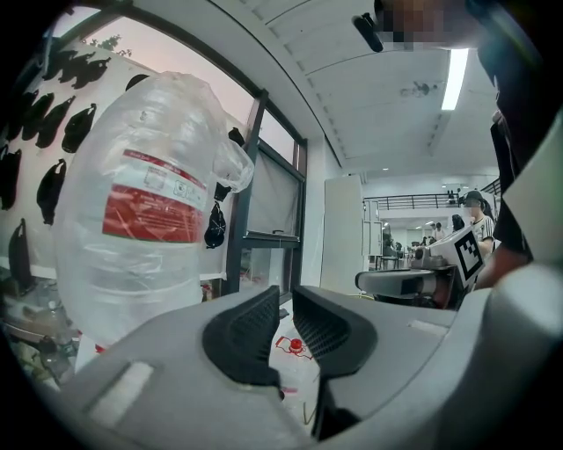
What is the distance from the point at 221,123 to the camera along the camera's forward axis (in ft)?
0.663

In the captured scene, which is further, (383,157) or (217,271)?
(383,157)

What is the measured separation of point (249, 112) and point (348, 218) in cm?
146.4

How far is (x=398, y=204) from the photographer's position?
5.964 metres

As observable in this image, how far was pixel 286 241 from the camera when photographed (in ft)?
4.480

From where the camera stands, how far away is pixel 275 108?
1284mm

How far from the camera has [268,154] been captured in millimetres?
1134

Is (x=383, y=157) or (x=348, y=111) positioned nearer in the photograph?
(x=348, y=111)

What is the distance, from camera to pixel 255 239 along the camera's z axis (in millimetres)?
1021

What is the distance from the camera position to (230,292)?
78.7 cm

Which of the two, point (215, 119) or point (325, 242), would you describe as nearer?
point (215, 119)

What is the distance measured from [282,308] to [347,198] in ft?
4.464

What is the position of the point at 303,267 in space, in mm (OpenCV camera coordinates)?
(237, 548, 1531)

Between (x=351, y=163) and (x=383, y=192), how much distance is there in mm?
5598

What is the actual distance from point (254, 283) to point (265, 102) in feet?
5.875

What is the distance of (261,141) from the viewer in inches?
41.30

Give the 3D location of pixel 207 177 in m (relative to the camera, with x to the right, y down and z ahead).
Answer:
(-0.134, -0.079, 0.206)

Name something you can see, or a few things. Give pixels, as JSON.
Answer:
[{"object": "bottle", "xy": [145, 238]}]
